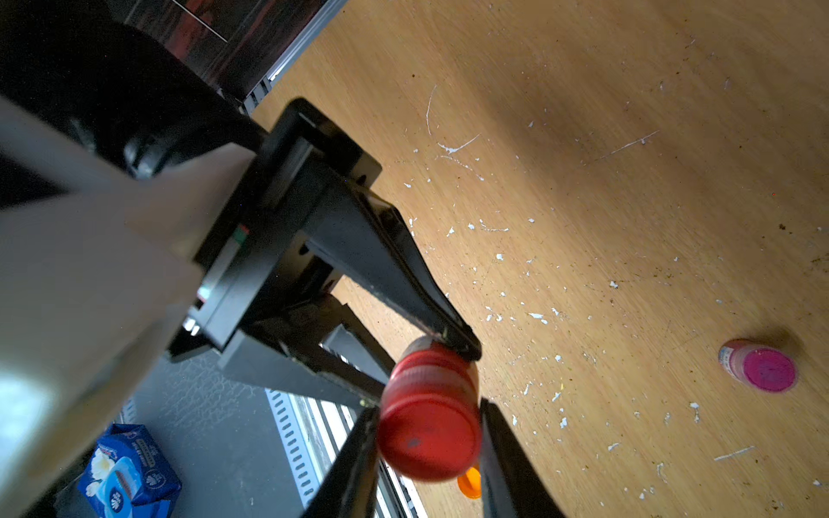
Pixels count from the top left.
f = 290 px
The estimated width of the red lid @ (428, 430) is 2.9 cm.
Seen from the camera, the red lid @ (428, 430) lies at a depth of 8.2 cm.
